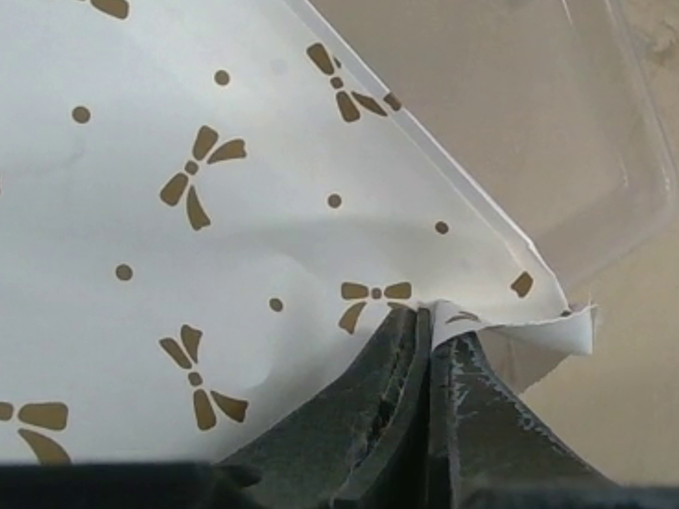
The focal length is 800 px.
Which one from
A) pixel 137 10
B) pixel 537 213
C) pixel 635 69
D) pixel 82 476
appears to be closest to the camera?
pixel 82 476

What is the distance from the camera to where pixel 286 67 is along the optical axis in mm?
188

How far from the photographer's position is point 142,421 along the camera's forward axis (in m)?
0.211

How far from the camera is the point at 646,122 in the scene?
0.391 m

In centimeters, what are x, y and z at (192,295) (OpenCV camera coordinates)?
(-3.5, 1.0, 20.8)

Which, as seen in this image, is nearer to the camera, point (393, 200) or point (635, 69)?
point (393, 200)

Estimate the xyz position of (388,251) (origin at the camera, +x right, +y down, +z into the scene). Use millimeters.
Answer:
(11, -1, 176)

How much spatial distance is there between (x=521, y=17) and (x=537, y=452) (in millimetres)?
311

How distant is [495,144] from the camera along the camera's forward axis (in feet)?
1.134

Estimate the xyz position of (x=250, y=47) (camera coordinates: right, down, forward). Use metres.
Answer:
(-0.021, -0.050, 0.193)

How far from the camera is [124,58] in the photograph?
20.0 centimetres

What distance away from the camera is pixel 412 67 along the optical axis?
1.073 feet

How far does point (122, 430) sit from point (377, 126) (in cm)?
10.0

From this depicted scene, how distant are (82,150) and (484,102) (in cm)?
19.2

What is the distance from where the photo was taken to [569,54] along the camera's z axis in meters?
0.368

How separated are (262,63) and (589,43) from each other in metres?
0.239

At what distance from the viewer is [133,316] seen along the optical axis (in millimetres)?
211

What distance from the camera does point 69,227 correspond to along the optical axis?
0.209 m

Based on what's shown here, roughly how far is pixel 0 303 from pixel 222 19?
0.087 m

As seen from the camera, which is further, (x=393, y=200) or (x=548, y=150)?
(x=548, y=150)

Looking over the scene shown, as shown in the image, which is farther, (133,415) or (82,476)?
(133,415)

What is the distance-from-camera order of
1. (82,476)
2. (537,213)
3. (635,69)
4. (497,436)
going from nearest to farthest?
(82,476)
(497,436)
(537,213)
(635,69)
